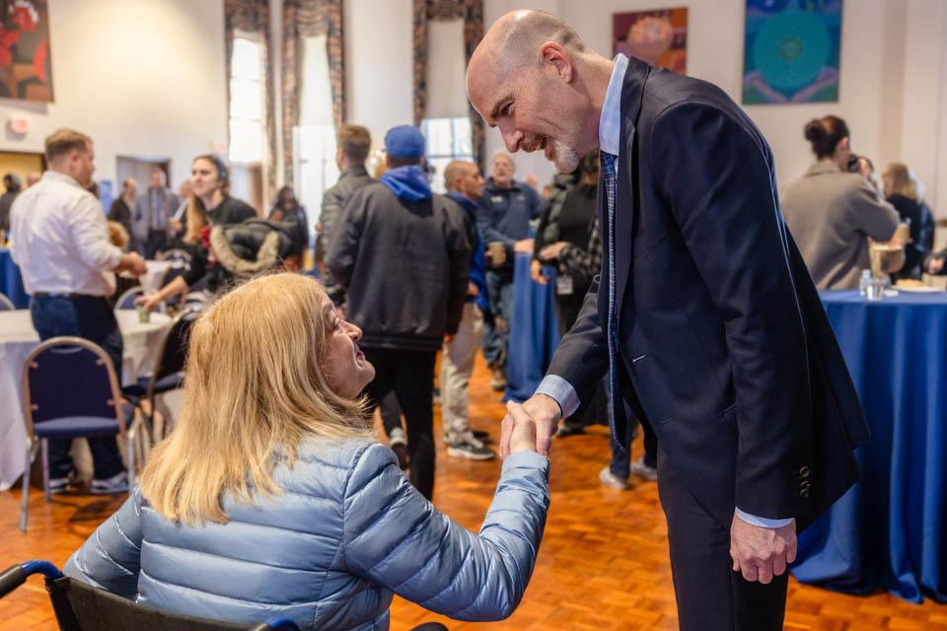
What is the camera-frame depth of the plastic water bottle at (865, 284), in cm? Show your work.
Edge pixels: (866, 268), (863, 297)
Actual size across the line of sight ≈ 9.7 cm
Size in pixels = sqrt((866 - 863)^2 + (297 - 268)^2) = 29 px
Focal length ≈ 940 px
Distance from the camera = focal length * actual size / size in pixels = 940 * 9.7 / 29 = 314.4 cm
